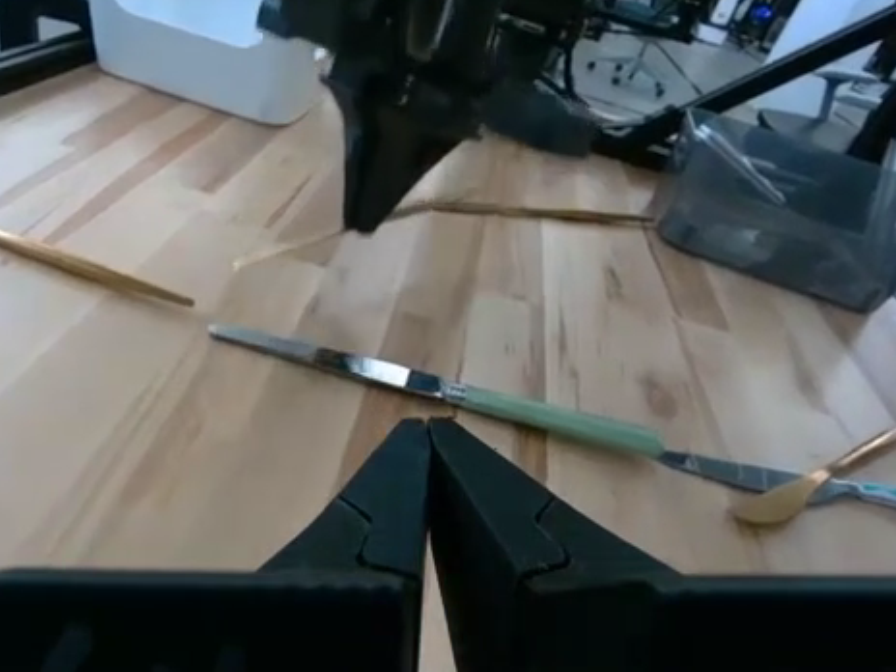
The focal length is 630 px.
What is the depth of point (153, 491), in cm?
22.7
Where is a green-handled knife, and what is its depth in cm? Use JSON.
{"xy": [591, 429], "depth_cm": 29.4}
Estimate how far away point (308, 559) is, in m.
0.060
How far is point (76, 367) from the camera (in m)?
0.264
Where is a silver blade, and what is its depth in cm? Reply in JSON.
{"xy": [342, 364], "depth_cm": 30.2}
